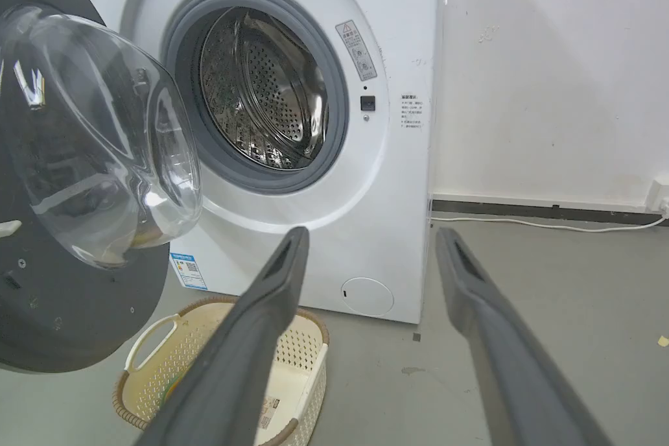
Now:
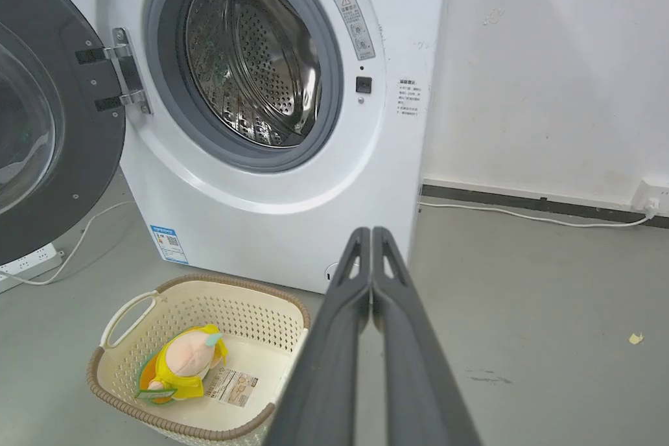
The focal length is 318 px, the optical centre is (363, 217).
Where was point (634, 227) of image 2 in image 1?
[652, 228]
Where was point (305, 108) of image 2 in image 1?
[313, 134]
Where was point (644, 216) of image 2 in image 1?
[660, 216]
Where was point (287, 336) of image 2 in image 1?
[306, 355]
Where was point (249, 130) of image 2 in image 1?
[262, 157]
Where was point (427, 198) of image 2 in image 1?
[438, 213]
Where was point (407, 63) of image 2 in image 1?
[407, 80]
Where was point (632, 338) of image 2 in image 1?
[661, 340]
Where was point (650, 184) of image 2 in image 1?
[663, 183]
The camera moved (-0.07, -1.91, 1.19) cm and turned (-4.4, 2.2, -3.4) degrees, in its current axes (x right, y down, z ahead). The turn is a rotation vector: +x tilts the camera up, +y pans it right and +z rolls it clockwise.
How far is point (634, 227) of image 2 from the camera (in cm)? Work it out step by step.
Match in image 1: (652, 228)
Lens distortion: too large to triangulate
Estimated depth: about 97.4 cm
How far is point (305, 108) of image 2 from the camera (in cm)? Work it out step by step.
Match in image 1: (313, 134)
Lens distortion: small
Without the rotation = (313, 134) rotated by (4.4, -2.2, 3.4) degrees = (305, 103)
Disparity in y = 103 - 108 = -5 px, too small to triangulate
Estimated depth: about 55.6 cm
